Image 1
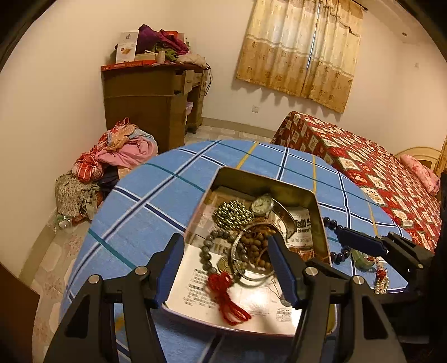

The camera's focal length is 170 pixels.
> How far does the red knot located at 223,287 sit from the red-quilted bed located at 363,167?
27.2 inches
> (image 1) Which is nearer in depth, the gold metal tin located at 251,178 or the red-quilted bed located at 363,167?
The gold metal tin
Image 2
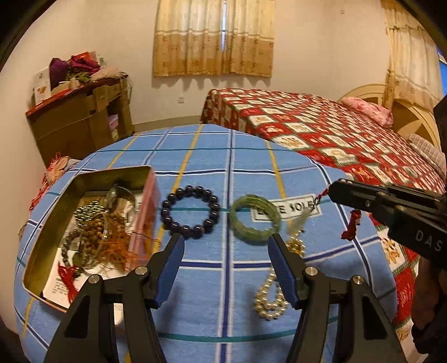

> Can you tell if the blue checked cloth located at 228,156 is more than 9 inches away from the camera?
Yes
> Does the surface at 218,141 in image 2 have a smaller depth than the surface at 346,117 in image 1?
Yes
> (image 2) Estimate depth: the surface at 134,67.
54.9 inches
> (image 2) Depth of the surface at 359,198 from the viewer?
3.9 inches
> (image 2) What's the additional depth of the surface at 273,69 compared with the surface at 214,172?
60.8 inches
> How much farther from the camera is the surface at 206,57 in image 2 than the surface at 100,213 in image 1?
53.2 inches
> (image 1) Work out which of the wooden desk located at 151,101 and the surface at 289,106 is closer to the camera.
The wooden desk located at 151,101
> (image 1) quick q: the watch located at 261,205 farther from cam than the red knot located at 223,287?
Yes
